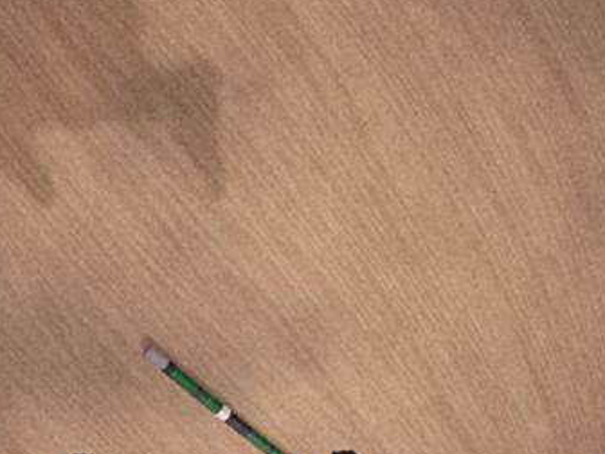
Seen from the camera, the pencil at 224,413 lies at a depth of 211 millimeters.
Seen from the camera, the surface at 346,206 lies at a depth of 218 millimeters.
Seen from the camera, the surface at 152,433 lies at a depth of 212 millimeters.
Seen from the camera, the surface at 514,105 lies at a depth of 231 millimeters.
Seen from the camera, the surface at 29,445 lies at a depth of 198 millimeters.
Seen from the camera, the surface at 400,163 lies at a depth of 221 millimeters.
